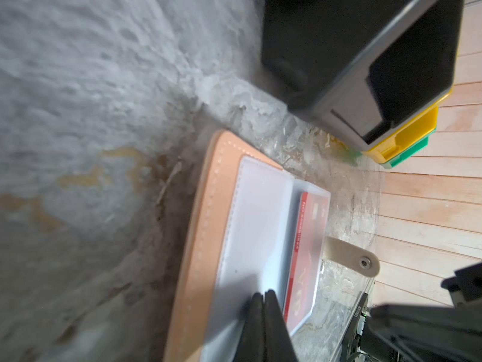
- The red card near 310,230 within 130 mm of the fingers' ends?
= Yes.
